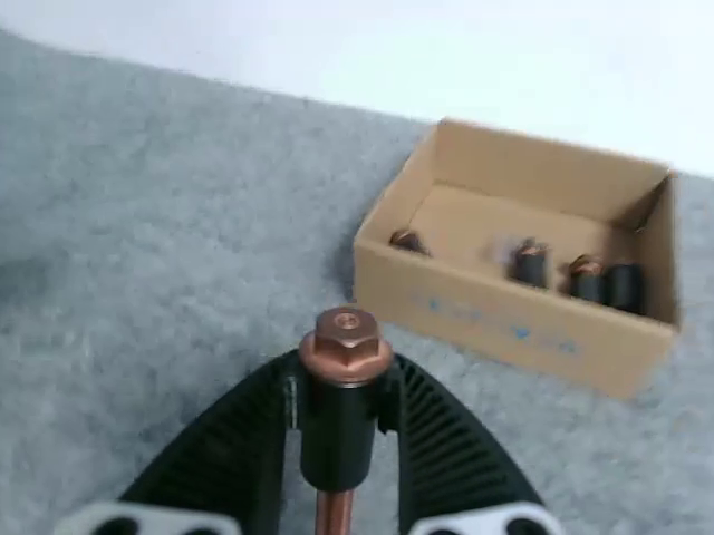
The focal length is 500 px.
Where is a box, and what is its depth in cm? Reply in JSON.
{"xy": [502, 323], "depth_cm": 24.0}
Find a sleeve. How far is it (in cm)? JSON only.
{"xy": [336, 429], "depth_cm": 11.7}
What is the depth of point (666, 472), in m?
0.21
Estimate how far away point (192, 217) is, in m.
0.34
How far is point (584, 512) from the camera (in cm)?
20.1
